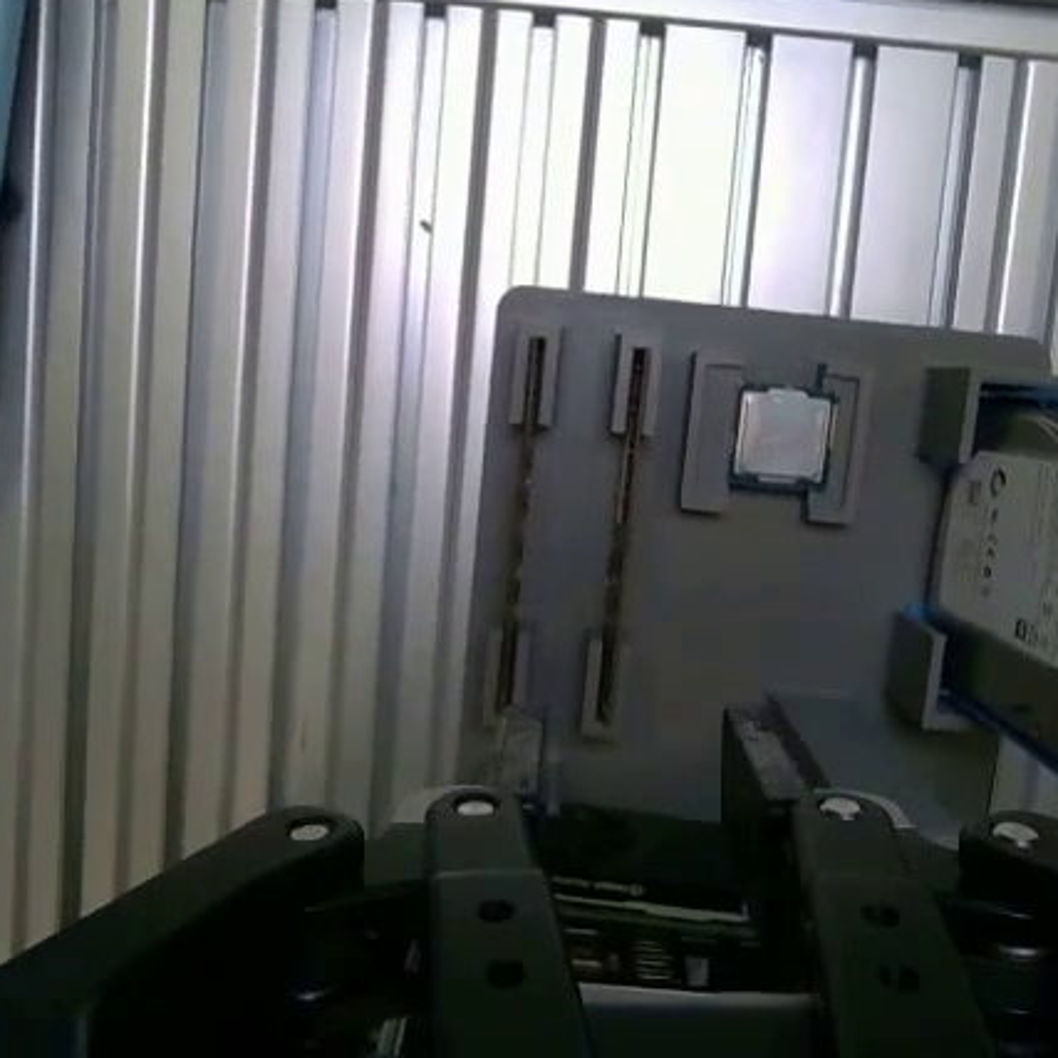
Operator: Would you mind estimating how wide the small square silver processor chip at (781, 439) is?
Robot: 33mm
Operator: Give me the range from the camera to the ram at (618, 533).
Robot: 362mm
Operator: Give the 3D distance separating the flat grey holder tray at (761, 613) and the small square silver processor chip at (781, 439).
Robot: 67mm
